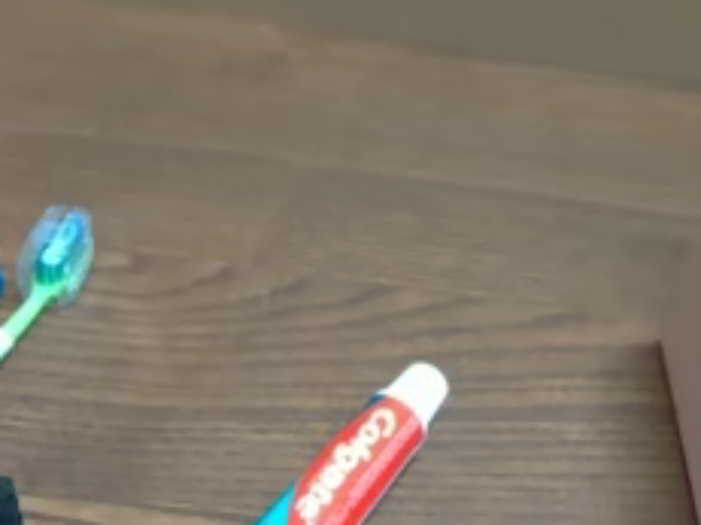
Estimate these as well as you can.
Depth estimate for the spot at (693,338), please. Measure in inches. 13.5
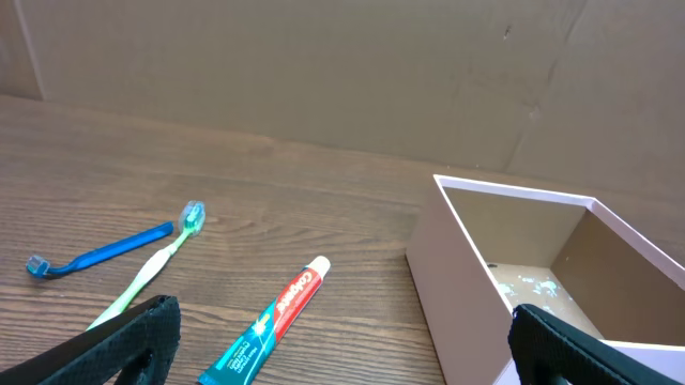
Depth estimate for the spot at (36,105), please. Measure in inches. 21.3
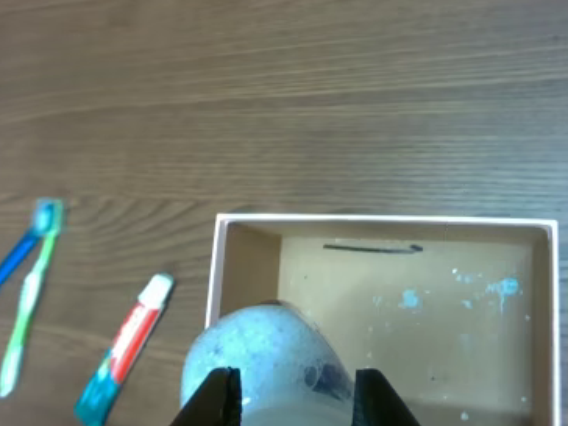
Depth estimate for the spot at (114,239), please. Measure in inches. 18.2
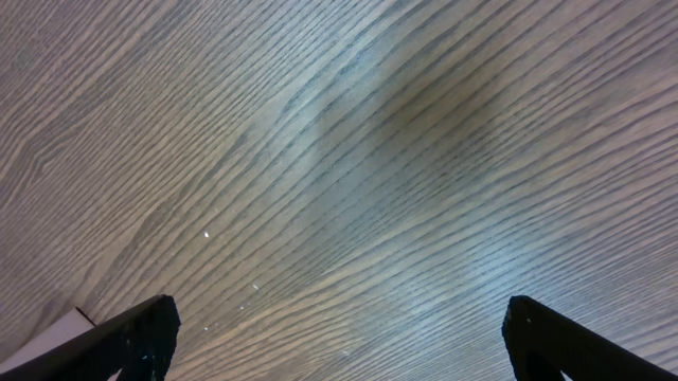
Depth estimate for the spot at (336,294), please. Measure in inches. 10.8
